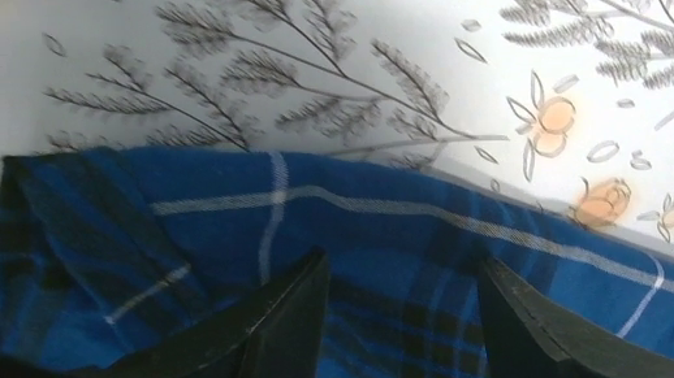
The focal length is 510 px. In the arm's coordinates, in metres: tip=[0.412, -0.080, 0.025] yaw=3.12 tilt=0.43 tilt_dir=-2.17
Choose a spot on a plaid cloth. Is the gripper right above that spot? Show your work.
Plaid cloth: pixel (392, 217)
Where the gripper would land: (401, 268)
Offset right in the picture ~ -0.002 m
Offset up in the picture ~ 0.018 m
Picture right, in the arm's axes = (cos(yaw), sin(yaw)) = (cos(3.12), sin(3.12)) = (-1.000, 0.022)
Picture up, in the arm's axes = (-sin(yaw), cos(yaw)) = (-0.022, -1.000)
Move = offset right * picture right + offset up * picture up = -0.002 * (-1.000, 0.022) + 0.018 * (-0.022, -1.000) = (0.002, -0.018) m
New position = tip + move = (0.412, -0.080) + (0.002, -0.018) = (0.414, -0.098) m
Length of the move = sqrt(0.002**2 + (-0.018)**2) = 0.018 m
Lined up (within 0.02 m)? 0.018 < 0.02, so yes
